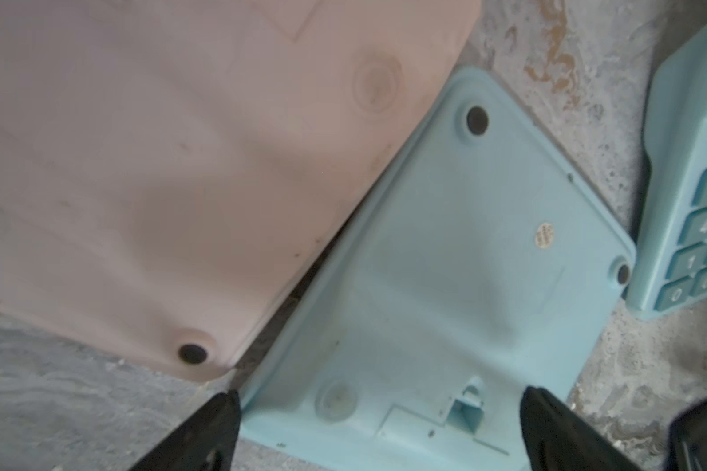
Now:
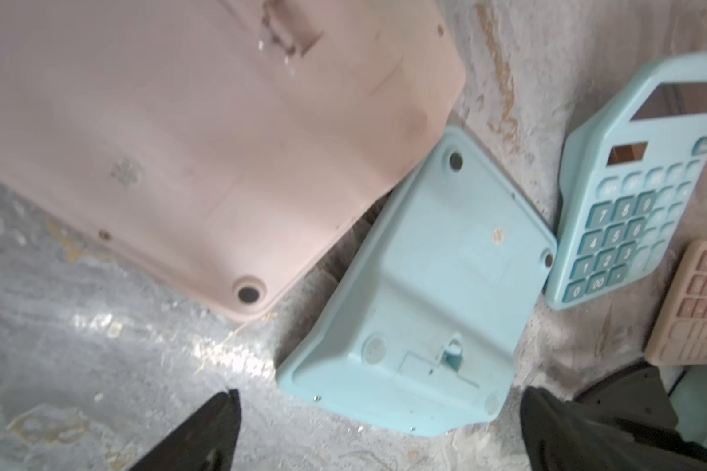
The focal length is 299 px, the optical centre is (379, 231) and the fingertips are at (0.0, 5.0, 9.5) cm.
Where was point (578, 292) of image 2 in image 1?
[679, 295]
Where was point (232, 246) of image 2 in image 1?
[157, 293]
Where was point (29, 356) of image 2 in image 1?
out of view
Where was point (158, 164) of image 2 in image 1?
[19, 200]
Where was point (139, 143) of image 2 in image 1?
out of view
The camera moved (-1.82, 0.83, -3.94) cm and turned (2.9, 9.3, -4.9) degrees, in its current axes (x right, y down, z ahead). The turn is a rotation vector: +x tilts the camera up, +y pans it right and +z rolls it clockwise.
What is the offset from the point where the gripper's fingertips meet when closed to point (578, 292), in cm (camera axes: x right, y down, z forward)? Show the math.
Match in image 1: (679, 295)
Lens distortion: small
Without the rotation = (679, 295) rotated by (-2.9, -9.3, 4.9) degrees = (592, 322)
Shift in y = 322 − 292 = 30 px
Pixels from centre = 322 − 231 = 91 px
Depth = (focal length × move down − pixels from centre × move ahead) / shift = (299 × 0.83 − 91 × (-3.94)) / 30 = (248.17 − (-358.54)) / 30 = 606.71 / 30 = 20.2 cm
Right of the camera ≈ 13.5 cm
Down from the camera ≈ 3.8 cm
Offset = (right, down, depth) − fingertips = (13.5, 3.8, 20.2) − (0.0, 5.0, 9.5) = (13.5, -1.2, 10.7) cm
Between the fingers? no
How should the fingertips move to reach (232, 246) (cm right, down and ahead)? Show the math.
Match in image 1: (157, 293)
Lens distortion: small
Without the rotation = (157, 293) rotated by (-2.9, -9.3, 4.9) degrees = (61, 295)
Shift in x = 61 − 232 = -171 px
Pixels from centre = 61 − 379 = -318 px
Depth = (focal length × move right − pixels from centre × move ahead) / shift = (299 × (-1.82) − (-318) × (-3.94)) / (-171) = (-544.18 − 1252.92) / (-171) = -1797.1 / (-171) = 10.5 cm
Right of the camera = (x − centre x) × depth / focal length = (232 − 379) × 10.5 / 299 = -5.2 cm
Down from the camera = (y − centre y) × depth / focal length = (246 − 231) × 10.5 / 299 = 0.5 cm
Offset = (right, down, depth) − fingertips = (-5.2, 0.5, 10.5) − (0.0, 5.0, 9.5) = (-5.2, -4.5, 1.0) cm
Between the fingers? no
